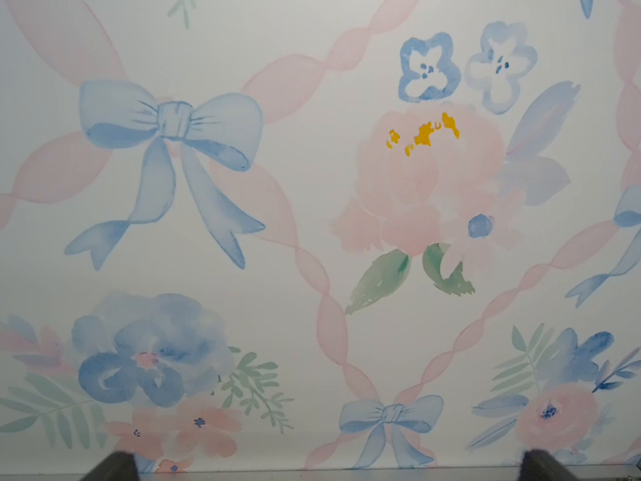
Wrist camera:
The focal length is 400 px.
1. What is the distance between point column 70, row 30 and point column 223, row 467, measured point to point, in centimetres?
It's about 45.7 centimetres.
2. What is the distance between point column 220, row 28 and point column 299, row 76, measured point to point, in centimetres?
It's about 7.1 centimetres.
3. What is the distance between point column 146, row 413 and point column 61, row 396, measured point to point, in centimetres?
It's about 8.5 centimetres.
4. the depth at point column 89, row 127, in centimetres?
The camera is 32.8 centimetres from point column 89, row 127.
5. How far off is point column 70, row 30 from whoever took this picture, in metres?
0.301 metres.
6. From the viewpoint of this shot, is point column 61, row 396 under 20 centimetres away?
No.
